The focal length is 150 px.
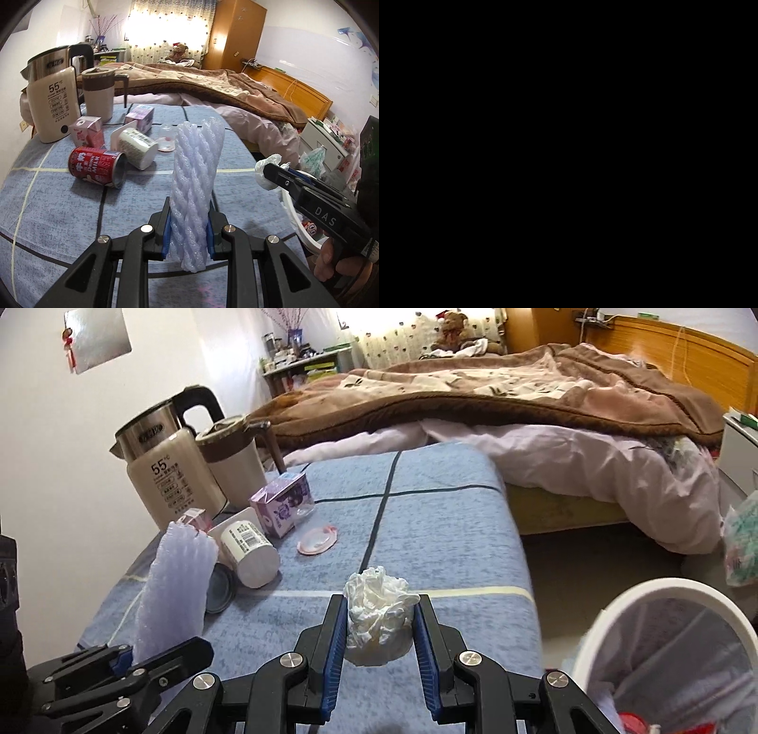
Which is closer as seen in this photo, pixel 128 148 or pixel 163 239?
pixel 163 239

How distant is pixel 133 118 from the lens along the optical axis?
24.8 centimetres

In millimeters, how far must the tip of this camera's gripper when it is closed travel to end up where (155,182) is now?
100

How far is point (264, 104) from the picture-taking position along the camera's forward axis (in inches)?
32.84

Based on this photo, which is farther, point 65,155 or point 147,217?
point 65,155

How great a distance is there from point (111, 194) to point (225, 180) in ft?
0.61

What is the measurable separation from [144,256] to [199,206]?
4.4cm

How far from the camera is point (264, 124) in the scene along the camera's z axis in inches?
27.27

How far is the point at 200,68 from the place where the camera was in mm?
2262

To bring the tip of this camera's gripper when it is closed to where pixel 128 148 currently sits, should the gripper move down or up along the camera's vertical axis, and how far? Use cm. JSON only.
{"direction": "up", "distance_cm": 5.7}

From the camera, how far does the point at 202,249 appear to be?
3.19 inches

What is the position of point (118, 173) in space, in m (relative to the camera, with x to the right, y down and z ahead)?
(-0.098, 0.015, 0.191)

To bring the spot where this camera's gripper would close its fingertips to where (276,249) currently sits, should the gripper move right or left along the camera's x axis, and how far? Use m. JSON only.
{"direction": "right", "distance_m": 0.046}

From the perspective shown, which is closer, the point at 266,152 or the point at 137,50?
the point at 266,152

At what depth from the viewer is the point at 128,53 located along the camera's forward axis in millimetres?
1839

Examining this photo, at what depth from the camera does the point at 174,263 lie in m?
0.14

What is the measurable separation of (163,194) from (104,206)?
0.09 metres

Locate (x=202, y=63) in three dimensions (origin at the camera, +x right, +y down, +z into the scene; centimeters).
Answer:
(29.6, -186.0, 225.6)

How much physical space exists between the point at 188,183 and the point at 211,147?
0.03 metres

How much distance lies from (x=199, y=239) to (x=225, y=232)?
1.8 centimetres

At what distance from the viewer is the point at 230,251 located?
2.53 inches

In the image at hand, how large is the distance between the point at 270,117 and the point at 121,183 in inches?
33.51

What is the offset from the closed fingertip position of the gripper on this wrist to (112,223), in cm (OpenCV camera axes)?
(-9.4, 4.1, 2.6)

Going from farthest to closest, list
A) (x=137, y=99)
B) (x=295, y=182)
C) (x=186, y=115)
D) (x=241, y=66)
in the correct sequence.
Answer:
(x=241, y=66)
(x=137, y=99)
(x=186, y=115)
(x=295, y=182)

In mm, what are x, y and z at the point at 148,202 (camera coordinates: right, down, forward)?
(-53, 54, 191)

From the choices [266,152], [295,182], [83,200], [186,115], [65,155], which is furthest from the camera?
[266,152]

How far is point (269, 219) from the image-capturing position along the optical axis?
0.658 ft
